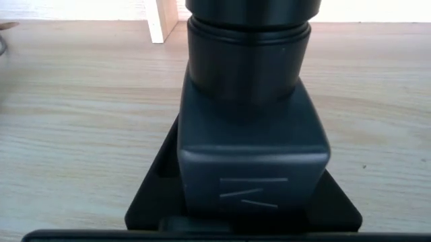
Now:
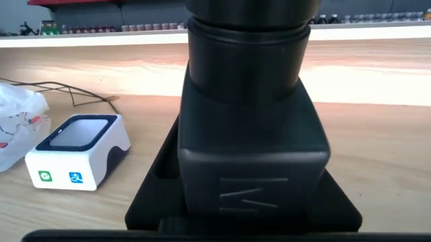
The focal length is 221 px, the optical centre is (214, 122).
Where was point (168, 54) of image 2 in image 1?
out of view
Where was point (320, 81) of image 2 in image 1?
out of view
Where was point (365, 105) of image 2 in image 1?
[373, 25]
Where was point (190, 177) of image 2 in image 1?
on the gripper
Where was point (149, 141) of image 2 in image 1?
[42, 89]
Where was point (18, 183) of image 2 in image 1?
out of view
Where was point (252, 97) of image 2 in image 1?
on the gripper
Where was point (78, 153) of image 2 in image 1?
out of view
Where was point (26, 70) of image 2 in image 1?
out of view
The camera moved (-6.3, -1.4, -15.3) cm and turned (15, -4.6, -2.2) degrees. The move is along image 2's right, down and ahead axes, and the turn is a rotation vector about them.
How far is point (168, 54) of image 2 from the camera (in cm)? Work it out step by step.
In image 1: out of view, so can't triangulate
Depth ≈ 58.1 cm
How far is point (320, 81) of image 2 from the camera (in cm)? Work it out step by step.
In image 1: out of view, so can't triangulate
Depth ≈ 50.5 cm
